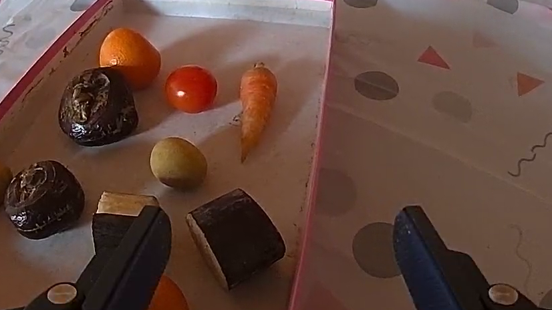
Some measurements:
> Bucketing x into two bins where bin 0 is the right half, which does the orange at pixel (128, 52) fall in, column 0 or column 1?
column 1
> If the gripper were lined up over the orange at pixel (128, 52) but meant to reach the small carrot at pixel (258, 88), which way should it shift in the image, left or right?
right
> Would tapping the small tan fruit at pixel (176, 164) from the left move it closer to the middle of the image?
yes
